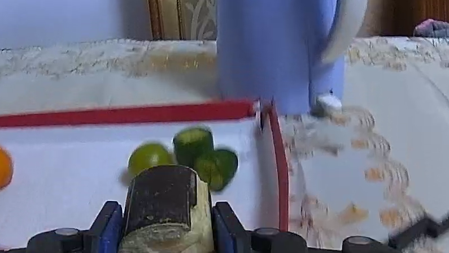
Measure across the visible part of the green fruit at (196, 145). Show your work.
Physical size: about 3.1 cm
Edge pixels: (174, 150), (213, 142)
Size in pixels = sqrt((213 - 174)^2 + (150 - 142)^2) = 40 px
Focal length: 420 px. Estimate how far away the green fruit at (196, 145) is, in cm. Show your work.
Distance from the camera = focal length * physical size / size in pixels = 420 * 3.1 / 40 = 32.5 cm
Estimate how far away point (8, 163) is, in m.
0.349
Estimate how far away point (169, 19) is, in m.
0.958
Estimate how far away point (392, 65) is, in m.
0.523
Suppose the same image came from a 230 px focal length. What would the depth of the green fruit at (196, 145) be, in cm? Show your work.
Distance from the camera = focal length * physical size / size in pixels = 230 * 3.1 / 40 = 17.8 cm
